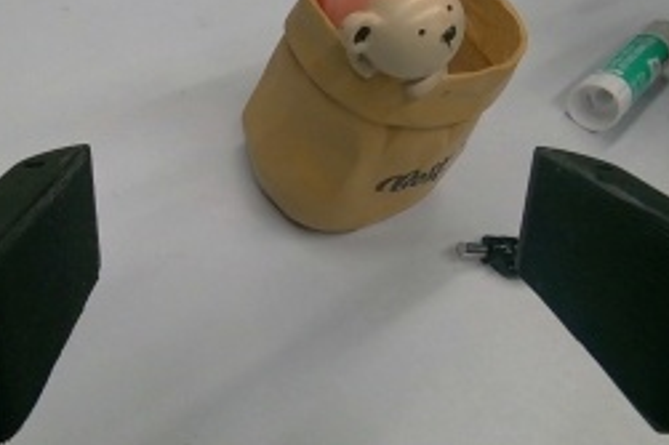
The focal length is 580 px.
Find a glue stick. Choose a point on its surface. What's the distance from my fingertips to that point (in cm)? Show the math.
Where the fingertips would meet: pixel (320, 214), depth: about 11.4 cm
Glue stick: pixel (603, 97), depth: about 28.1 cm
Ahead = object depth - fingertip depth = 28.1 - 11.4 = 16.7 cm
Right of the fingertips: about 15.3 cm
Down from the fingertips: about -4.6 cm
Straight-line distance = sqrt(ahead^2 + right^2 + down^2) = sqrt(16.7^2 + 15.3^2 + (-4.6)^2) = 23.1 cm
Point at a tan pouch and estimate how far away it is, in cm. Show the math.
Location: (355, 145)
Opposite edges: (284, 37), (462, 144)
Span in the image = sqrt((462 - 284)^2 + (144 - 37)^2) = 208 px
Actual span: about 7.1 cm
Distance = focal length * actual span / span in the image = 580 * 7.1 / 208 = 19.8 cm
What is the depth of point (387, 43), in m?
0.146
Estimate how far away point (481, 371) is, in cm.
19.6
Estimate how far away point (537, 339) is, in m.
0.208
